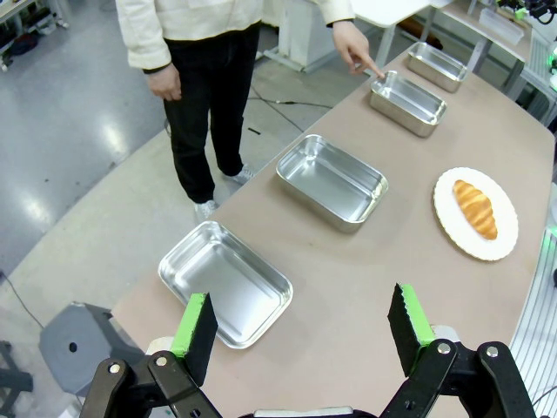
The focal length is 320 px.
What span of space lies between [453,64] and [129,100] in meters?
2.068

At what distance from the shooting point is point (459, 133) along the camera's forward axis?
27.61 inches

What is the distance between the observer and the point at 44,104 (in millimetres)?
2033

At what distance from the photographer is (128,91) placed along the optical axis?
206.8 cm

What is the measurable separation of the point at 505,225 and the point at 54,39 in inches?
168.77

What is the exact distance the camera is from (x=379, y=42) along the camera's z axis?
99.05 inches

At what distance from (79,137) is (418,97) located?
208.9cm

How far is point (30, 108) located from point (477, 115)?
307.0 centimetres

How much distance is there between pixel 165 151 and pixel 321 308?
62.71 inches

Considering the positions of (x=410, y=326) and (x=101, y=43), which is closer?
(x=410, y=326)

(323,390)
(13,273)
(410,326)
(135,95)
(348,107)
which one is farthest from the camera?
(135,95)

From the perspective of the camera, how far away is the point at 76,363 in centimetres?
77.3

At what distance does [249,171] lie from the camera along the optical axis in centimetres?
166.5

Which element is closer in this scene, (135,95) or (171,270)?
(171,270)

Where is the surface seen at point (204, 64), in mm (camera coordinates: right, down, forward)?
(-211, -422, 813)

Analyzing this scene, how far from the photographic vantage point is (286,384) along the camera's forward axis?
422mm

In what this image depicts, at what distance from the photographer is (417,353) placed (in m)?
0.095

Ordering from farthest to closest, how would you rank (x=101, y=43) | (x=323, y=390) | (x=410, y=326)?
(x=101, y=43) > (x=323, y=390) > (x=410, y=326)

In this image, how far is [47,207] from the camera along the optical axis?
1578 millimetres

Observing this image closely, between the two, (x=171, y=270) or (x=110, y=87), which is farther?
(x=110, y=87)

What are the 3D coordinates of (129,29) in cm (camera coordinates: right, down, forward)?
(-32.8, -40.5, 55.7)

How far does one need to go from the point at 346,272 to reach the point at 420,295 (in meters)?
0.140

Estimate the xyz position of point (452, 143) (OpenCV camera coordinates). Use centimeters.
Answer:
(42.9, -17.3, 68.2)
